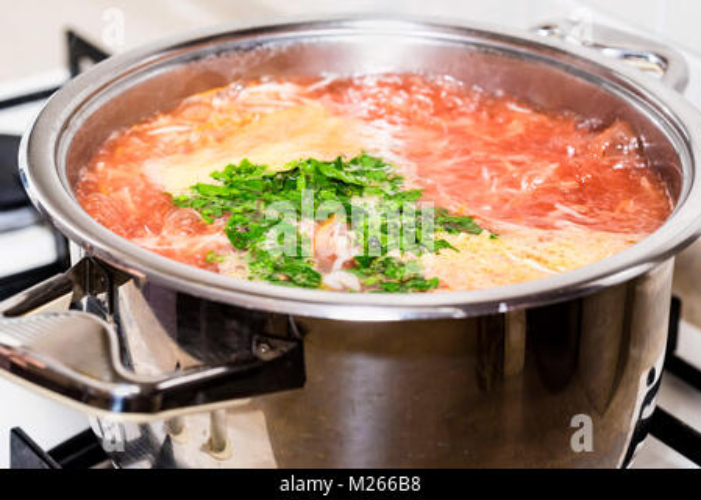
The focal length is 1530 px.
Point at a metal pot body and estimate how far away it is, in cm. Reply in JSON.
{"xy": [409, 383], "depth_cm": 55.2}
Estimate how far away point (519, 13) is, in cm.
87.4
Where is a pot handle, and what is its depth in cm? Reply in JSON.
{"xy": [623, 49], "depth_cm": 72.2}
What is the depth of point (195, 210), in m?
0.668
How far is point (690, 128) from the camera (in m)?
0.640
